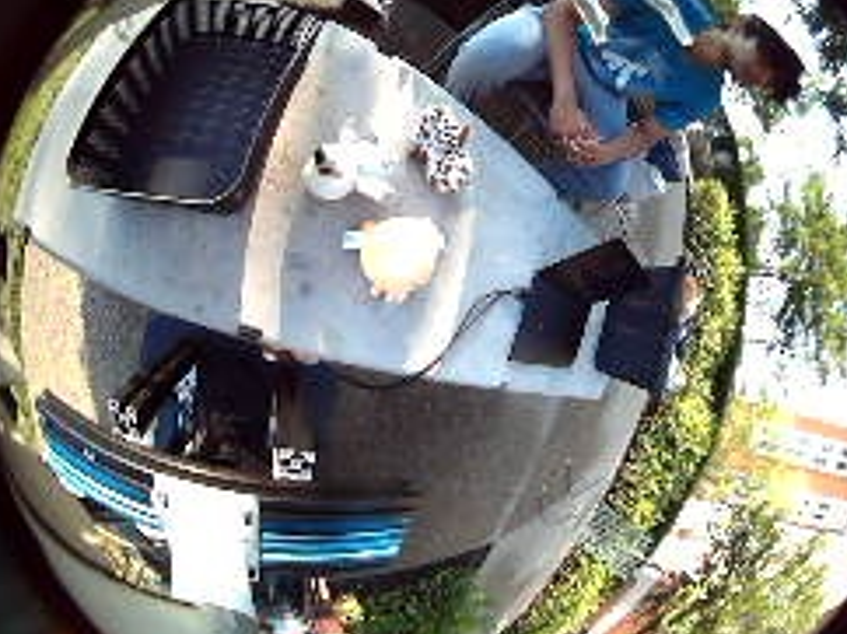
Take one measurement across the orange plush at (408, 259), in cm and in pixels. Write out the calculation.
True span ≈ 12.0 cm
Edges: (362, 259), (439, 259)
Span in pixels = 439 - 362 = 77 px
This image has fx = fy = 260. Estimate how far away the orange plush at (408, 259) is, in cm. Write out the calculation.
Depth = focal length · true span / span in pixels = 260 · 12.0 / 77 = 40.5 cm
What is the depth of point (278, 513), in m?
0.222
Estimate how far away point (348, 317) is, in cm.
43.8
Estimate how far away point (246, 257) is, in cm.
33.1
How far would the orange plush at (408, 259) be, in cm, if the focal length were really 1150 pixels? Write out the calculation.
Depth = focal length · true span / span in pixels = 1150 · 12.0 / 77 = 179.2 cm
